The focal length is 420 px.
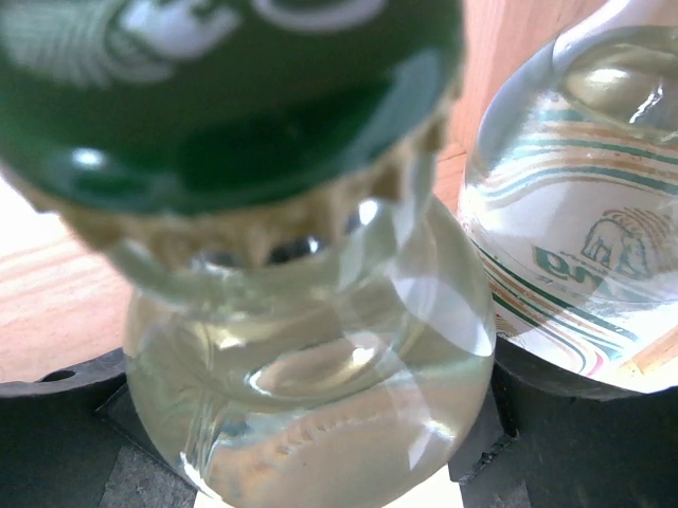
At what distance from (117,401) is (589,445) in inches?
1.44

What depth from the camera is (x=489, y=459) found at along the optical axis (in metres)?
0.030

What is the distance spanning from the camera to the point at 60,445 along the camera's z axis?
0.031 m

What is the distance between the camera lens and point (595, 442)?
1.21 inches

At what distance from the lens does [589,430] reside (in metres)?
0.031

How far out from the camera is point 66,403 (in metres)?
0.033

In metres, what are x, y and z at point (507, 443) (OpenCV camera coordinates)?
(0.012, 0.014, 0.031)

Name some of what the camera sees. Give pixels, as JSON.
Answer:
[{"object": "clear bottle", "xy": [306, 360]}, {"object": "shelf", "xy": [41, 308]}]

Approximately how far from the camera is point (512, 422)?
0.032 metres

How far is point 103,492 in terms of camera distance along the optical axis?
30mm

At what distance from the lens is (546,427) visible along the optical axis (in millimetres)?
33

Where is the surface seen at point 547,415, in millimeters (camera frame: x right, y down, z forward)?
(16, 13, 33)
